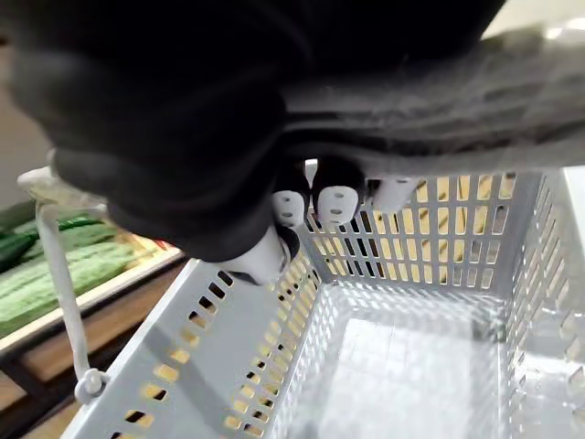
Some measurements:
Is point (569, 362) or is point (436, 351) the farther one from the camera?
A) point (569, 362)
B) point (436, 351)
B)
Is point (383, 302) or is point (342, 189) the farther one from the camera?
A) point (342, 189)
B) point (383, 302)
B)
Is point (399, 346) or is point (197, 302) the farther one from the camera?
A) point (399, 346)
B) point (197, 302)
A)
How long would a straight line from point (399, 346) to point (569, 362) be?
A) 18.7 cm
B) 8.3 cm
C) 12.5 cm
A)
Say whether point (362, 268) is located less than 20 cm from the camera that shot this.
A) No
B) Yes
A)
